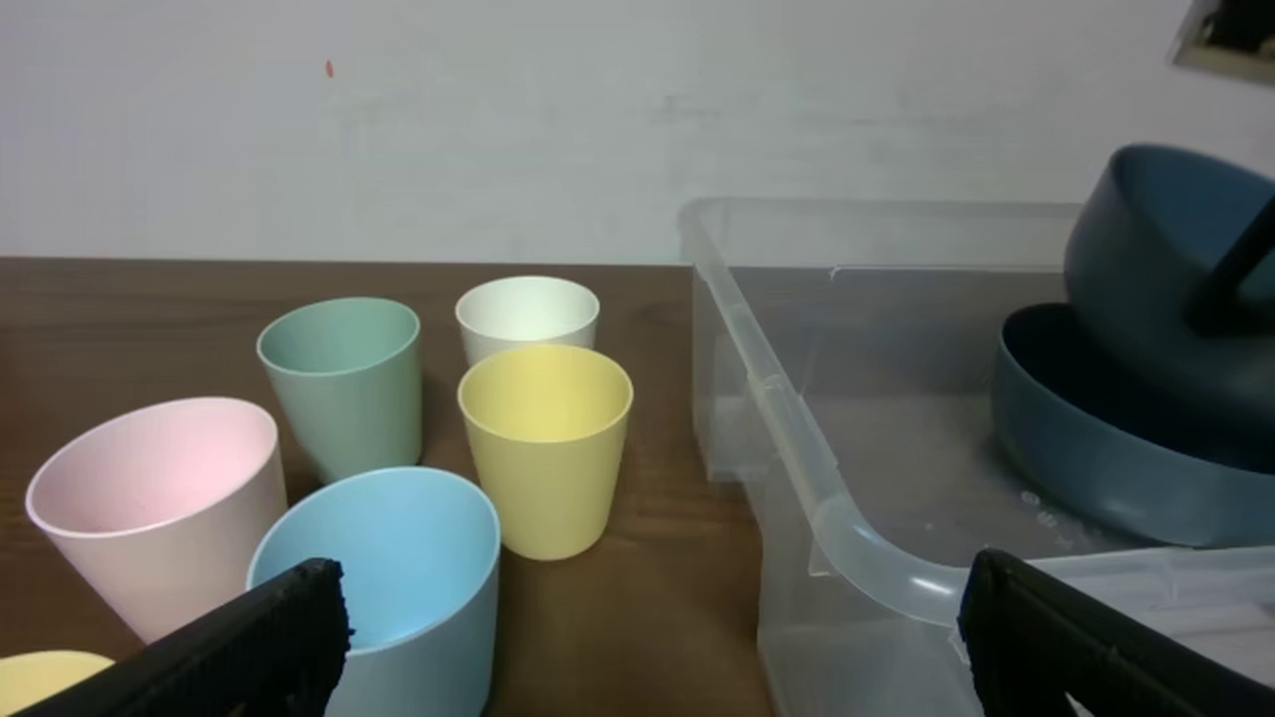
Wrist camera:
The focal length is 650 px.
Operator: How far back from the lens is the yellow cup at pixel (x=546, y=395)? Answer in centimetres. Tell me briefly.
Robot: In camera coordinates, the yellow cup at pixel (x=546, y=395) has a depth of 32.9 cm.
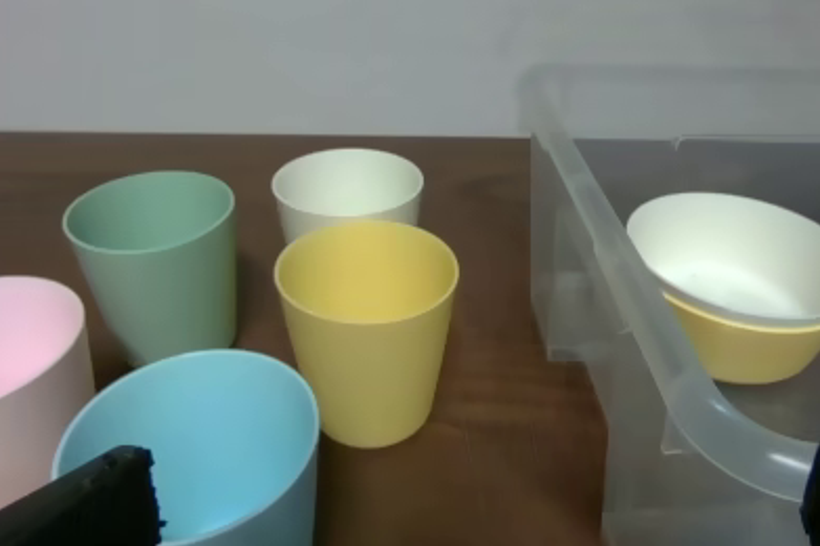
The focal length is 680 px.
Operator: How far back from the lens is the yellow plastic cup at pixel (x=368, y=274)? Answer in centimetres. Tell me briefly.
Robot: In camera coordinates, the yellow plastic cup at pixel (x=368, y=274) has a depth of 32.9 cm.
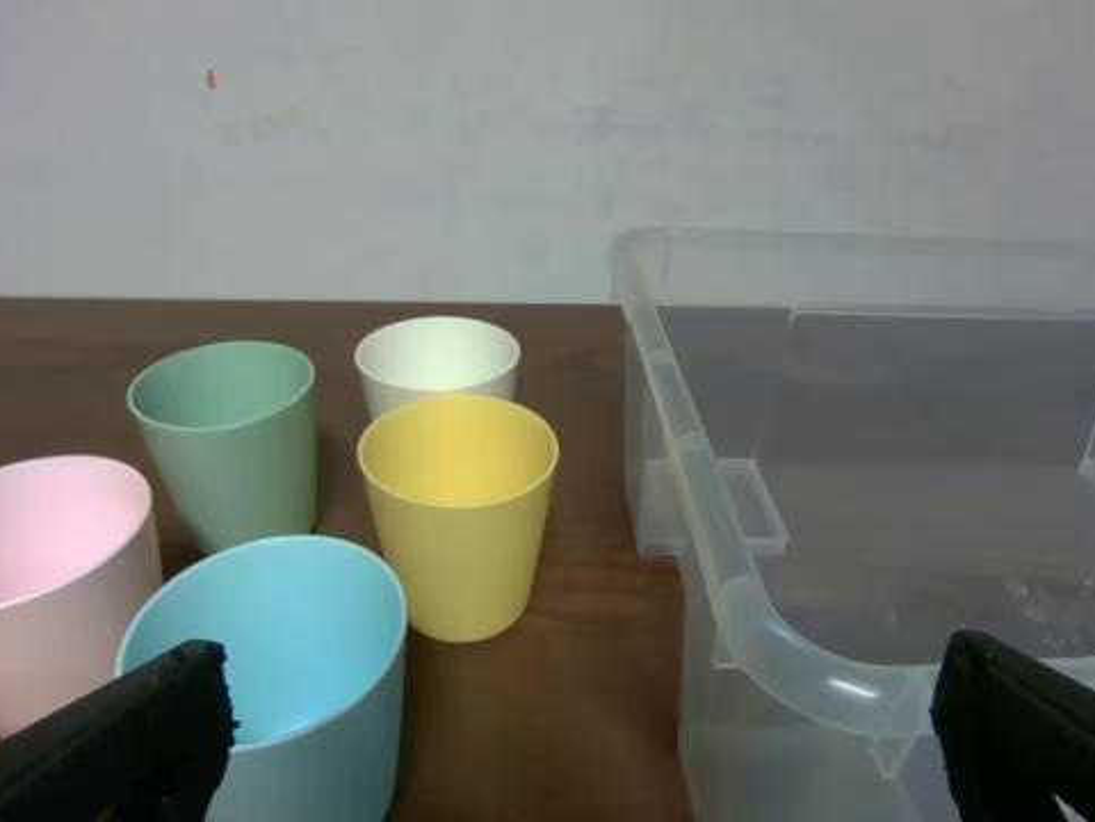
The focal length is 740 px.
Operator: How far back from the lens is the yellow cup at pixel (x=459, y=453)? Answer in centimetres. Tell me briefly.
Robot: In camera coordinates, the yellow cup at pixel (x=459, y=453) has a depth of 32.9 cm.
